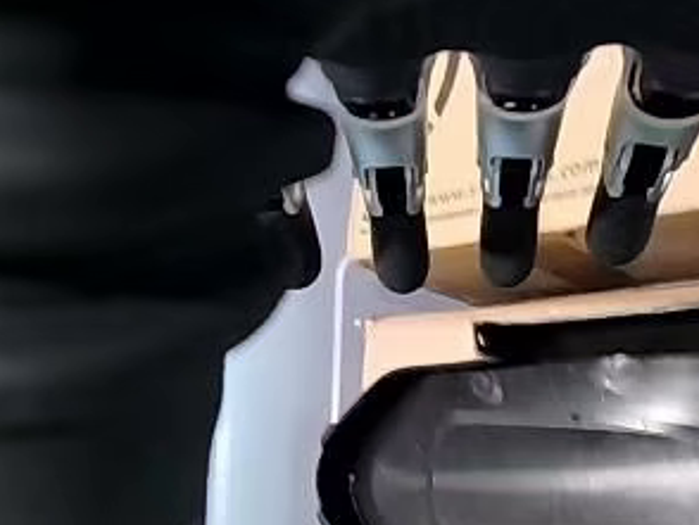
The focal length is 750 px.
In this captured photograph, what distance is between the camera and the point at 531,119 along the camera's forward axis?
149mm

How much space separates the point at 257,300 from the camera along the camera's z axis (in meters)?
0.07

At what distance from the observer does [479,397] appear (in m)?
0.38

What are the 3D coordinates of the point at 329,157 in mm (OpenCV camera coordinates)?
(-2, -9, 73)

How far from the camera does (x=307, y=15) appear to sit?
0.208 ft

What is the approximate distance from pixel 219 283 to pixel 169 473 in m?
0.02

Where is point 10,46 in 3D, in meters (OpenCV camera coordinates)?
(-0.019, -0.012, 0.049)

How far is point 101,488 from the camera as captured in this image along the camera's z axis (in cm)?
6.3

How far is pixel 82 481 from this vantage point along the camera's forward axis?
6.2 centimetres

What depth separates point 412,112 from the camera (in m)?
0.15

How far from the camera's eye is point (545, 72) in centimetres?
12.4

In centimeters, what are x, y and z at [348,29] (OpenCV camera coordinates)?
(0.0, -2.1, 7.4)

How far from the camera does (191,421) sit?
0.217 feet

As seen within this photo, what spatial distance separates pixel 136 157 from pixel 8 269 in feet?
0.04
